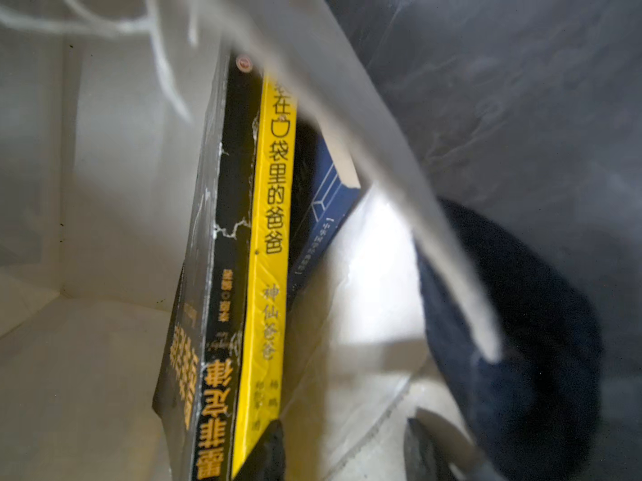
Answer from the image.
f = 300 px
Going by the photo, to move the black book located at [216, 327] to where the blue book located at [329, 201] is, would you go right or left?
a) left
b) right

b

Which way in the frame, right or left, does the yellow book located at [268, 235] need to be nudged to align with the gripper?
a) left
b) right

b

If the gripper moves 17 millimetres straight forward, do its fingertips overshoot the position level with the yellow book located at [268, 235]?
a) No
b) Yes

a

